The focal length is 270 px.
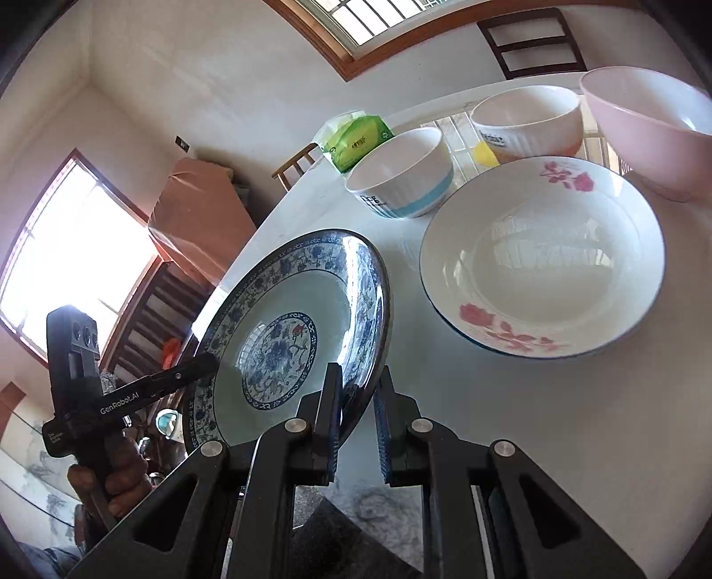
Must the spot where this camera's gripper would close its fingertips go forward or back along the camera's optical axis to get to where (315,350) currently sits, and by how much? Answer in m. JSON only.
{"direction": "forward", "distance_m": 0.032}

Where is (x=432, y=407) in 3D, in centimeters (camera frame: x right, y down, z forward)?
(4.4, 6.0, 14.5)

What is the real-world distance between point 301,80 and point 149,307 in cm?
238.2

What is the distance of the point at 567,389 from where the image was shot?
0.100 meters

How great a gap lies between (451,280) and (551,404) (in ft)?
0.325

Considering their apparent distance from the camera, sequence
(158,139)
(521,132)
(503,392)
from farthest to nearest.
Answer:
(158,139)
(521,132)
(503,392)

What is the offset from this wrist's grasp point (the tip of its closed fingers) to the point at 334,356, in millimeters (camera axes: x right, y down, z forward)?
(-12, -7, 19)

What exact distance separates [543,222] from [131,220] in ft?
10.304

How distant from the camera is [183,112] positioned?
4.858 feet

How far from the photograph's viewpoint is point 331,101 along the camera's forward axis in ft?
3.608

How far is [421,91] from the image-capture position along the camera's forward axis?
86.9 cm

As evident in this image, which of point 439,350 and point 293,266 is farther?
point 293,266

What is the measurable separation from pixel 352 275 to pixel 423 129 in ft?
0.615

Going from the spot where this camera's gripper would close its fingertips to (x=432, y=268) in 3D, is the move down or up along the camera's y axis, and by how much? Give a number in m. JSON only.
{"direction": "up", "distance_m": 0.058}

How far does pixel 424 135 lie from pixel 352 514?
325 mm

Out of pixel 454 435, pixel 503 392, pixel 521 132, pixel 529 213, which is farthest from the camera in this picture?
pixel 529 213

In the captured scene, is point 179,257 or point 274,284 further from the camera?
point 179,257

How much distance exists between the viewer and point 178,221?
179.9cm

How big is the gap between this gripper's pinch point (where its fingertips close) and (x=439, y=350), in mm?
62

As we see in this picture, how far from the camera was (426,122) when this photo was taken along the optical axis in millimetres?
410

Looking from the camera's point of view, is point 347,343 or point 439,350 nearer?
point 347,343

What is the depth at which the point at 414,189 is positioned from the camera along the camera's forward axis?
0.210 metres

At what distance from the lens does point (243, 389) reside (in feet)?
0.596

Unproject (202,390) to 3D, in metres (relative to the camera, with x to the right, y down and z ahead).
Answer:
(-0.125, 0.073, 0.193)

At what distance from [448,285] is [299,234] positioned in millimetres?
316

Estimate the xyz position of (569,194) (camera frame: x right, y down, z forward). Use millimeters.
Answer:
(157, -78, 143)

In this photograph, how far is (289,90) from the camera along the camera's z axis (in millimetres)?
1104
